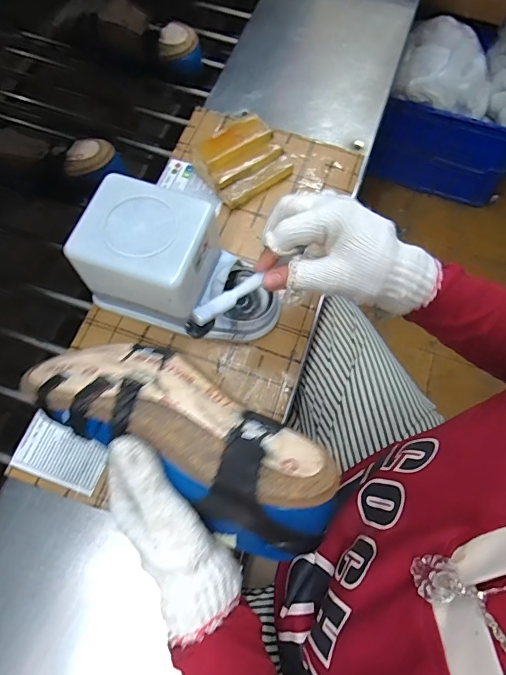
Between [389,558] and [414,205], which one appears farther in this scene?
[414,205]

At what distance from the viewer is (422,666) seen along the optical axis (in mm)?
165

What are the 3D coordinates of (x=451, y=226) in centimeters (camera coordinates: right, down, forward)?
(74.7, -41.4, 154.5)

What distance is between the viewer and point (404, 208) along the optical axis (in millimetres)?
1550

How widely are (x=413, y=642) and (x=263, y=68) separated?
683mm

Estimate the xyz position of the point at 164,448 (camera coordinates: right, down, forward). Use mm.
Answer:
(-57, 72, 265)

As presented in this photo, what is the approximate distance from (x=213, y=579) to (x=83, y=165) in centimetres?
47.8

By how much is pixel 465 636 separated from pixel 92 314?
1.379 ft

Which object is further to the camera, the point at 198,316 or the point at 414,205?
the point at 414,205

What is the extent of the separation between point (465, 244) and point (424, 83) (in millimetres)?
573

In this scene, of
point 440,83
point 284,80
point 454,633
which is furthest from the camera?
point 440,83

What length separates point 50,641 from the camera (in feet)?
1.130

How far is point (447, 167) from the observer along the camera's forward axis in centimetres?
142.9

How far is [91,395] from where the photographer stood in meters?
0.266

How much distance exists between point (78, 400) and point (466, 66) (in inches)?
57.58

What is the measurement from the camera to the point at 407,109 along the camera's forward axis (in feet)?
4.201

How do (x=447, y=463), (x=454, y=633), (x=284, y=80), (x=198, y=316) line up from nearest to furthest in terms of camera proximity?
(x=454, y=633), (x=447, y=463), (x=198, y=316), (x=284, y=80)

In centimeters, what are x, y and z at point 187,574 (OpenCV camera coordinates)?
(-4.3, 15.6, 26.6)

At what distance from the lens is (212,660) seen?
256 mm

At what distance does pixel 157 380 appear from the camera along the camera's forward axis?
0.286 m

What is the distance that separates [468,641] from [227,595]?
6.66 inches

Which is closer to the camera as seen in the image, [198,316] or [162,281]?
[198,316]

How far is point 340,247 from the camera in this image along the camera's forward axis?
31.4 cm
